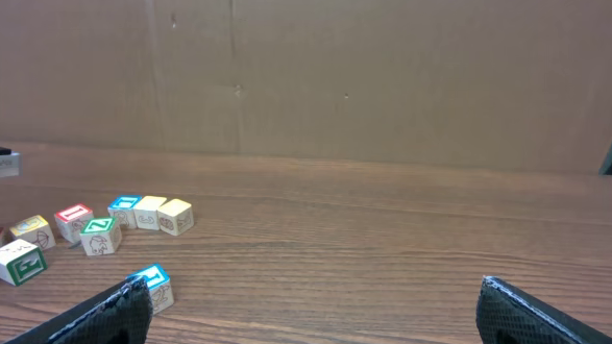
### Give me the range from the camera to the point at column 521, row 176.
roughly 0.584 m

### whats closer to the camera the point at column 469, row 254 or the point at column 179, row 192
the point at column 469, row 254

### Roughly how far is the point at column 129, row 291 from the point at column 179, row 192 in the actual scene?
roughly 0.447 m

### Quick one: depth of the point at column 33, row 258?
roughly 0.344 m

### If I drew a straight line from the point at column 469, row 254 to the point at column 150, row 62, how long would it be?
roughly 0.579 m

### How far does the camera sit from the point at column 129, row 291?
roughly 0.085 m

### What's the 3D distance the point at column 33, row 258 to the point at column 521, row 176?
roughly 0.701 m

### Report the depth value at the point at column 150, row 62.
roughly 0.588 m

